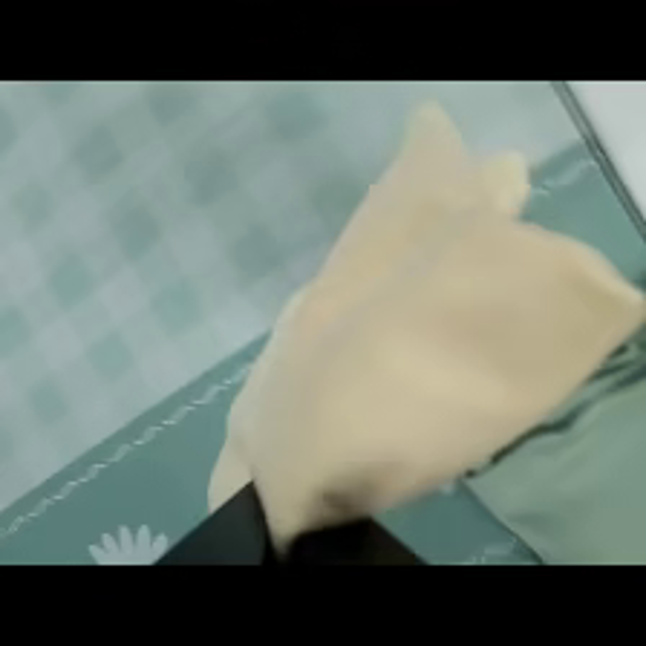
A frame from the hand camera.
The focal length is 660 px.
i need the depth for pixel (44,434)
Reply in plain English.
Roughly 631 millimetres.
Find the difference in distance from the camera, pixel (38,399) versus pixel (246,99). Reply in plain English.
85 millimetres, approximately.
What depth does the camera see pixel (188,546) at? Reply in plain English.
It's 138 millimetres away.
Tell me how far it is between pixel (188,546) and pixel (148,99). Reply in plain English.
About 513 millimetres.
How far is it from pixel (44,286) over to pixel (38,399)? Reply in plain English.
107 millimetres or so.
